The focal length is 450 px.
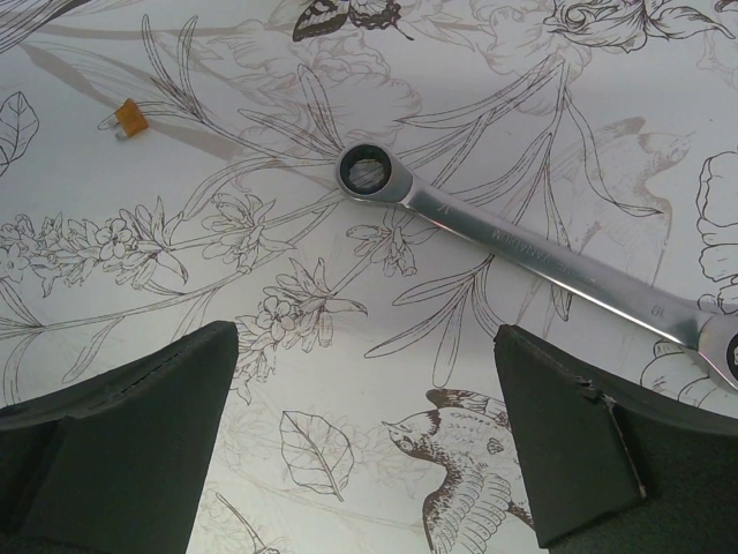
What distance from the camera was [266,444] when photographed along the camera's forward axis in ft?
0.738

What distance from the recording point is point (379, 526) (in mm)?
215

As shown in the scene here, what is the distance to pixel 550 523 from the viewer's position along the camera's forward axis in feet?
0.345

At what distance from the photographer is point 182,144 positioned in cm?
24.9

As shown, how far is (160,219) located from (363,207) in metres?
0.111

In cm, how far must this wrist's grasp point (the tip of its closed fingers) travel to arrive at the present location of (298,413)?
9.6

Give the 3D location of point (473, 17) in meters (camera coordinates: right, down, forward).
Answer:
(0.054, -0.142, 0.243)

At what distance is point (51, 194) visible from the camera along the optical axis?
25.3 centimetres

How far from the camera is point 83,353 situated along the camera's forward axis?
0.785ft

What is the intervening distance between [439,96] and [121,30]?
0.190 meters

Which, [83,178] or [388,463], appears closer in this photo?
[388,463]

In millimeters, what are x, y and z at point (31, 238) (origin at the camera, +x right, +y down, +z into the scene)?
(-191, -23, 250)

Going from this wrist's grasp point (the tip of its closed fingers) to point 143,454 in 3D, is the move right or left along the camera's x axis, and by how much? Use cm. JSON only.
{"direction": "left", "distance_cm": 4.0}

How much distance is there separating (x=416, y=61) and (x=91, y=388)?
0.222m

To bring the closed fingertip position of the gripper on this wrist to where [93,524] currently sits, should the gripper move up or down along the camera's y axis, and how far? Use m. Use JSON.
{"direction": "down", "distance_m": 0.023}

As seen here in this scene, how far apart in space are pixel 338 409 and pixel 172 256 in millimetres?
119

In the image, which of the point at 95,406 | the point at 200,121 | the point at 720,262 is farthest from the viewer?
the point at 200,121

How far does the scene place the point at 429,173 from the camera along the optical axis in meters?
0.234

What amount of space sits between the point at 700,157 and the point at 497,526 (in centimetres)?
20.6

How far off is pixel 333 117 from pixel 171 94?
0.095 meters

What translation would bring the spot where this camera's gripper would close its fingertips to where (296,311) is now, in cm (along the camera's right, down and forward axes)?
(-3.3, -0.2, 8.3)

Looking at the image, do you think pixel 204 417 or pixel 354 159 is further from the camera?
pixel 354 159

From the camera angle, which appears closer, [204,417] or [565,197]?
[204,417]

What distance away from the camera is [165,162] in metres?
0.249

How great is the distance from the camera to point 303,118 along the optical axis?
245mm

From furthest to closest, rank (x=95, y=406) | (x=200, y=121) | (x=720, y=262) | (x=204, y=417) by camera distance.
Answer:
(x=200, y=121) → (x=720, y=262) → (x=204, y=417) → (x=95, y=406)

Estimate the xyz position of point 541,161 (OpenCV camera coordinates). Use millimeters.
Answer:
(86, -60, 230)
